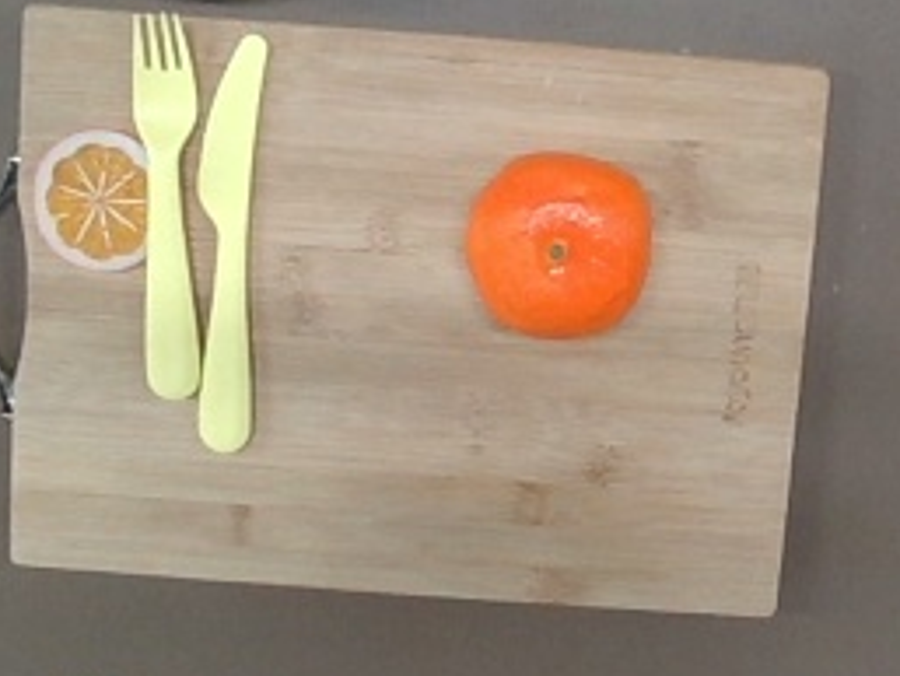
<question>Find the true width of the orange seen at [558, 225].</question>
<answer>It's about 6.9 centimetres across.</answer>
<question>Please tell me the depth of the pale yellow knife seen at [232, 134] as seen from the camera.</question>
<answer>I'd say 55.2 centimetres.</answer>
